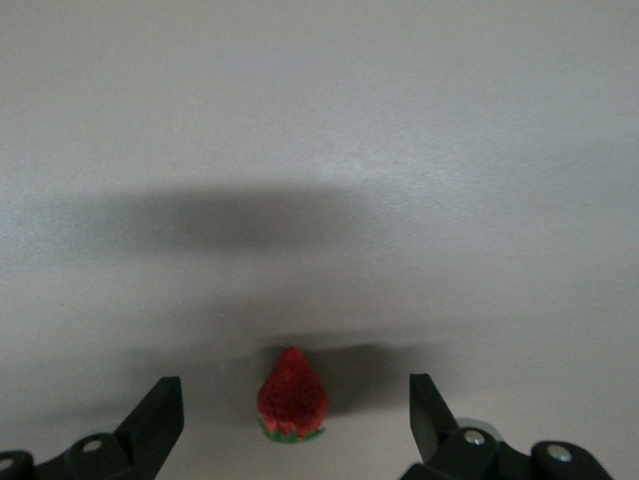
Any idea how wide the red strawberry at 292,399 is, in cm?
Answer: 3.0 centimeters
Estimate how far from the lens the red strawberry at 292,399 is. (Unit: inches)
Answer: 6.6 inches
